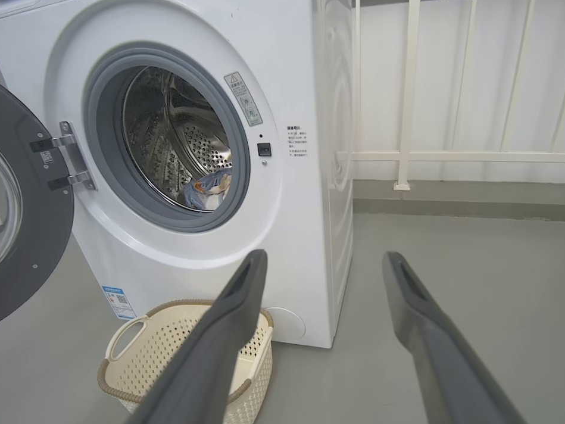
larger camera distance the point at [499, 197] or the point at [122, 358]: the point at [499, 197]
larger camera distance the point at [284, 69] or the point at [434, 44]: the point at [434, 44]
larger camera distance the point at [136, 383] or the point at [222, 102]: the point at [136, 383]
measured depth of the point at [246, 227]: 55.5 cm
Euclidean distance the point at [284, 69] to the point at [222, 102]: 11.5 cm
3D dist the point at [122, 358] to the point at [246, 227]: 32.9 cm
